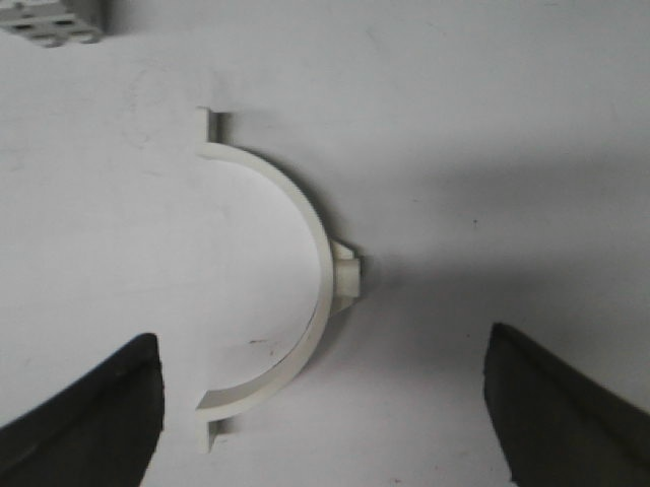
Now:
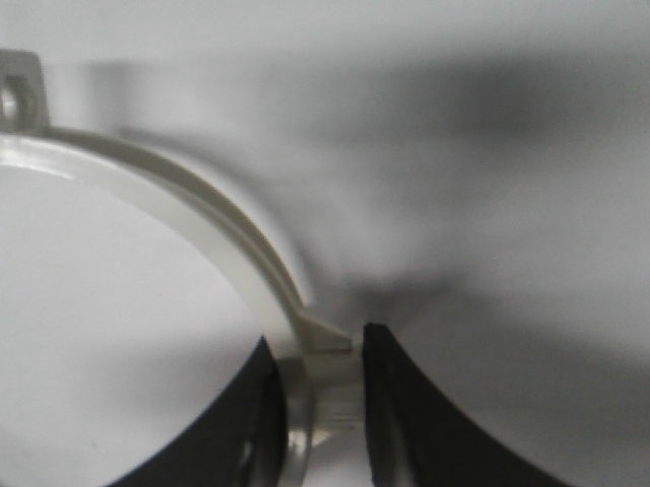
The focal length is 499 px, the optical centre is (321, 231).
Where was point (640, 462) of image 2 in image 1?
out of view
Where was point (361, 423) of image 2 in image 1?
on the gripper
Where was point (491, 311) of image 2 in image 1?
out of view
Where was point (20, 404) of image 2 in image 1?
out of view
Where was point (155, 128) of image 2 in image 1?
out of view
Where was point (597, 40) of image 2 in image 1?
out of view
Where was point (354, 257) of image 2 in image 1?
out of view
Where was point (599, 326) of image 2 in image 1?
out of view
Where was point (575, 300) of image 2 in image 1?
out of view
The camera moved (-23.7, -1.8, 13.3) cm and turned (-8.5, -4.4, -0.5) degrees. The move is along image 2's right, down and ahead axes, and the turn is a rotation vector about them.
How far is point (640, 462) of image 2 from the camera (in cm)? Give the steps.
Match in image 1: out of view, so can't triangulate
Estimated depth ≈ 13.0 cm
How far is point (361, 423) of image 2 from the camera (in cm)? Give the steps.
Match in image 1: it moves with the camera, so can't triangulate
Estimated depth ≈ 9.8 cm
